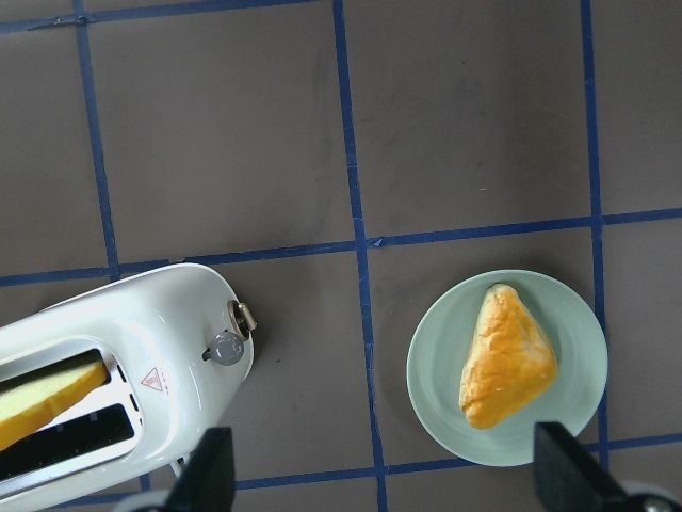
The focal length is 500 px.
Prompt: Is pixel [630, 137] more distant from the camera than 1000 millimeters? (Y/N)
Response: N

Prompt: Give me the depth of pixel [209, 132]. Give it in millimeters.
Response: about 479 millimeters

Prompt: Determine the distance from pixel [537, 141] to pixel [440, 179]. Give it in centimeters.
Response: about 10.2 centimeters

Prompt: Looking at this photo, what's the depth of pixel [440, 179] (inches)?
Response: about 19.3 inches

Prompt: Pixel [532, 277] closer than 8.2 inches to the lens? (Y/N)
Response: N

